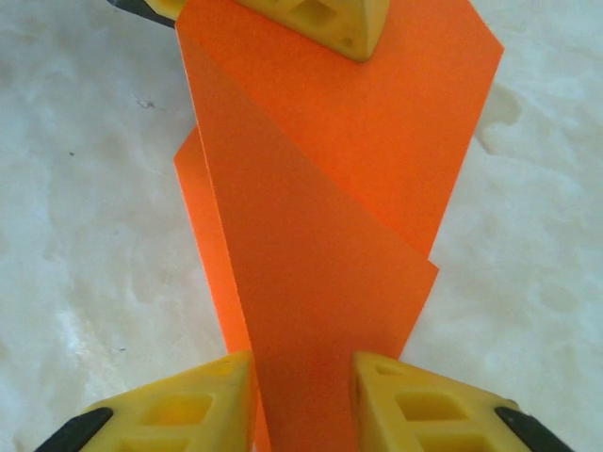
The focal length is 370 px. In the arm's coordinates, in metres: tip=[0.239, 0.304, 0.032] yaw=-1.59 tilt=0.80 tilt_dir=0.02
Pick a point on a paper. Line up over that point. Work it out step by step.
Paper: pixel (330, 217)
Spot straight below the gripper: (304, 369)
Gap right in the picture ≈ 0.008 m
Gap up in the picture ≈ 0.039 m
Picture right, in the arm's axes = (cos(yaw), sin(yaw)) = (cos(-1.59), sin(-1.59)) = (-0.019, -1.000)
Picture up, in the arm's axes = (-sin(yaw), cos(yaw)) = (1.000, -0.019)
Move = gap right * picture right + gap up * picture up = 0.008 * (-0.019, -1.000) + 0.039 * (1.000, -0.019) = (0.039, -0.009) m
Goal = tip + move = (0.239, 0.304) + (0.039, -0.009) = (0.278, 0.295) m
Distance to move = sqrt(0.039^2 + (-0.009)^2) = 0.040 m
Lined up before moving (within 0.02 m)? 0.040 >= 0.02, so no
